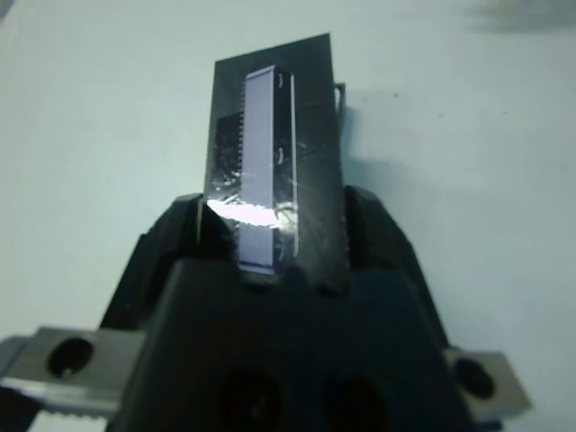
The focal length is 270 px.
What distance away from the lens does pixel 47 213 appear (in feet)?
0.819

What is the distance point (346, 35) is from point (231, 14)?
4.73 inches

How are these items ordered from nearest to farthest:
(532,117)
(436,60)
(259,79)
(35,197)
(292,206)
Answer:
(292,206)
(259,79)
(532,117)
(436,60)
(35,197)

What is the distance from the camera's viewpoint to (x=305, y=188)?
0.314 ft

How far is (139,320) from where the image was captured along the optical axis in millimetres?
60

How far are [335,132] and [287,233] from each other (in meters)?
0.042

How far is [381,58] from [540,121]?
112 millimetres

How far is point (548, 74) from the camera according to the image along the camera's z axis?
0.166m

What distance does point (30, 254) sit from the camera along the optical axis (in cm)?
24.2

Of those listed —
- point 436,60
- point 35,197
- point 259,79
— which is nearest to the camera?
point 259,79

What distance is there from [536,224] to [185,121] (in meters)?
0.260

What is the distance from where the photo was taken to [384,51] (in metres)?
0.202

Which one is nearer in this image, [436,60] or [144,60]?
[436,60]

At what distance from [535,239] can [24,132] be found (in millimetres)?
464

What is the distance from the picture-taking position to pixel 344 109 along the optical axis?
188 mm

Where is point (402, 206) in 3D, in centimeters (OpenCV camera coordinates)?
(8.1, -0.7, 16.8)

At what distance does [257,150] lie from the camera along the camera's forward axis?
106 millimetres

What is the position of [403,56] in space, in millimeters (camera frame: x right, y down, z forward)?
(96, -121, 197)

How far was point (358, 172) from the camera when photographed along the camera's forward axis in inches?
7.15

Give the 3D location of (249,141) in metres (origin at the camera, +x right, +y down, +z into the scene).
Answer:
(-0.010, -0.031, 0.109)

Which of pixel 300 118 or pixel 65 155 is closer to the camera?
pixel 300 118

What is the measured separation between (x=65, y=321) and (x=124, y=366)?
0.737 ft

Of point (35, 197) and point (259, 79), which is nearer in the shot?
point (259, 79)
